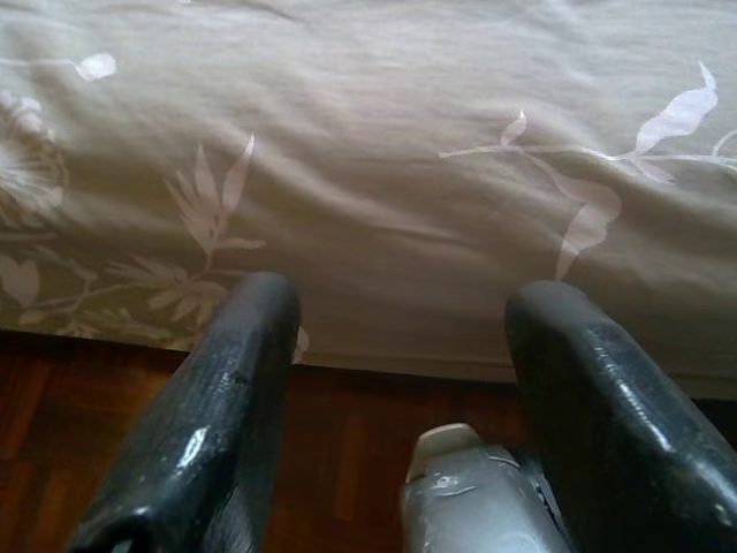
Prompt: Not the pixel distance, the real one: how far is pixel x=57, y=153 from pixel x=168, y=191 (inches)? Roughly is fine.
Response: Best guess: 3 inches.

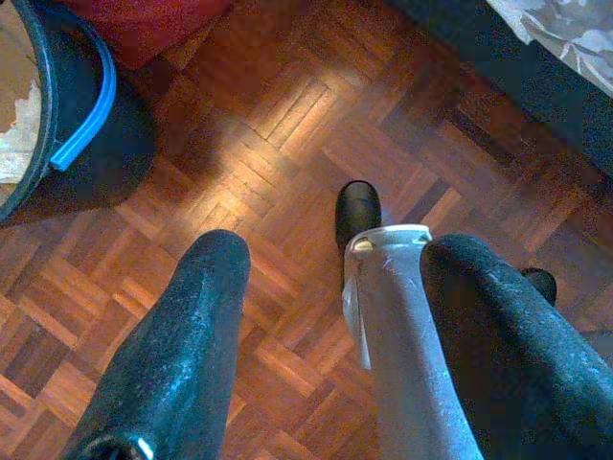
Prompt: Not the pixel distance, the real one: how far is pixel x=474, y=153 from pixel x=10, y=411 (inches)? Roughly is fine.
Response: Best guess: 38 inches.

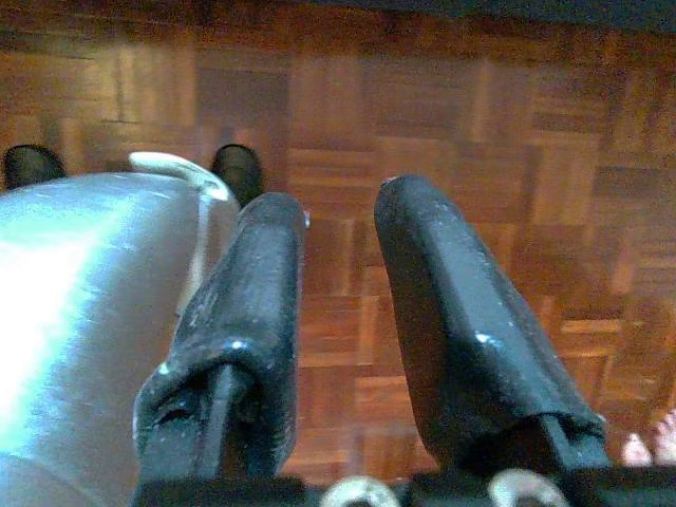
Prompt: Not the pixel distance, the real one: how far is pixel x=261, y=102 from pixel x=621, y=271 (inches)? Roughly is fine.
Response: Best guess: 29 inches.

